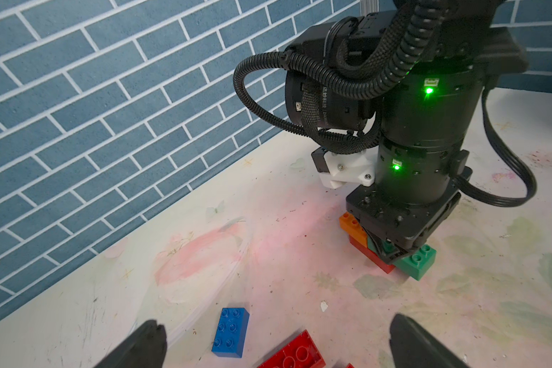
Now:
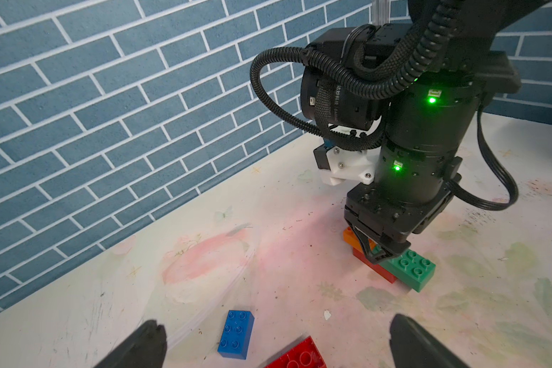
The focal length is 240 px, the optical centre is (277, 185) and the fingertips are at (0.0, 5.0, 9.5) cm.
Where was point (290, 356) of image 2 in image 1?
[286, 351]
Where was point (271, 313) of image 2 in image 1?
[266, 308]
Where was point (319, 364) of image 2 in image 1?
[316, 358]
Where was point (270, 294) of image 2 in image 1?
[265, 288]
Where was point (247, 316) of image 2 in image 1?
[241, 313]
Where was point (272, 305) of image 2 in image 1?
[267, 300]
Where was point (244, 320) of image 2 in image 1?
[238, 317]
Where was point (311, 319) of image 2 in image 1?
[308, 312]
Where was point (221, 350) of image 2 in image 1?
[215, 349]
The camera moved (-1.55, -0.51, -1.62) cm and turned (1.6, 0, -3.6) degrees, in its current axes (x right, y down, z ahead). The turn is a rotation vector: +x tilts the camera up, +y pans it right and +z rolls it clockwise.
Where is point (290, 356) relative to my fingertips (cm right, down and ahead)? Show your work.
Same point in image 1: (286, 351)
Lens distortion: small, but non-square pixels can throw off triangulation
Depth by eye ~ 26.4 cm
Right of the camera ~ 1.5 cm
Down from the camera ~ 17.5 cm
Offset = (right, down, depth) - fingertips = (1.5, 17.5, 26.4) - (0.0, 5.0, 9.5) = (1.5, 12.5, 16.9) cm
Between the fingers? no
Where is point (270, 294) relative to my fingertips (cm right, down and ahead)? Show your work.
Same point in image 1: (265, 288)
Lens distortion: small
Without the rotation = (265, 288) rotated by (-1.6, 0, 3.6) degrees = (258, 295)
Parallax in x = 258 - 270 = -12 px
Pixels from centre = 258 - 277 = -19 px
Depth = (focal length * move right - pixels from centre * move ahead) / parallax = (240 * (-1.55) - (-19) * (-1.62)) / (-12) = (-372 - 30.78) / (-12) = -402.78 / (-12) = 33.6 cm
Right of the camera ~ -0.9 cm
Down from the camera ~ 14.2 cm
Offset = (right, down, depth) - fingertips = (-0.9, 14.2, 33.6) - (0.0, 5.0, 9.5) = (-0.9, 9.2, 24.1) cm
Between the fingers? no
